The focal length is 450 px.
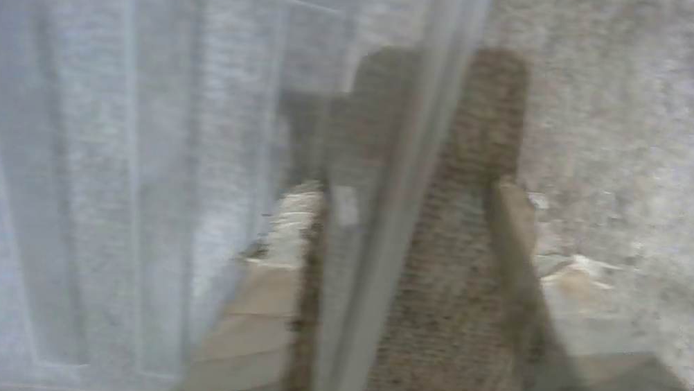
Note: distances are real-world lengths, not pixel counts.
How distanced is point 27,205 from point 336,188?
0.092 metres

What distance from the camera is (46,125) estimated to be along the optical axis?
126 mm

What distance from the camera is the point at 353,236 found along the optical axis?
0.452 feet

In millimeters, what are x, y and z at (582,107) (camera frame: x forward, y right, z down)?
(112, 60, -23)

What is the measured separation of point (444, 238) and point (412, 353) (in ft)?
0.154

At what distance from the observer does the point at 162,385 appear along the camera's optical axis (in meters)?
0.161

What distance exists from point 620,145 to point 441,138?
48 millimetres

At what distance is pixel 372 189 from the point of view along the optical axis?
0.132 meters

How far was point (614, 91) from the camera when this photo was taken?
0.109 metres

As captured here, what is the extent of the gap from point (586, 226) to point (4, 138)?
16.7cm

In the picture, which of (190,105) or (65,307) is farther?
(65,307)

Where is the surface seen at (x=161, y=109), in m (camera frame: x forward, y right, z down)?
(0.124, -0.050, -0.023)

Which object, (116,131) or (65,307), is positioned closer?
(116,131)

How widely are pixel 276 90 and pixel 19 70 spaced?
0.218 feet

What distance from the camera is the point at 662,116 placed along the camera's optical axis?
0.112 meters

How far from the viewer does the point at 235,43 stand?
0.384ft

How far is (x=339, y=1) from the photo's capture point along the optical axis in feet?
0.366

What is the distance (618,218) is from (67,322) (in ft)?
0.595

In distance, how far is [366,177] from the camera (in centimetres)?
13.1

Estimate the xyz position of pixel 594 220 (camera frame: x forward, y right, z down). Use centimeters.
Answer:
(12.6, 7.2, 0.7)

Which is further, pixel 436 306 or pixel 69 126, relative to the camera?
pixel 436 306
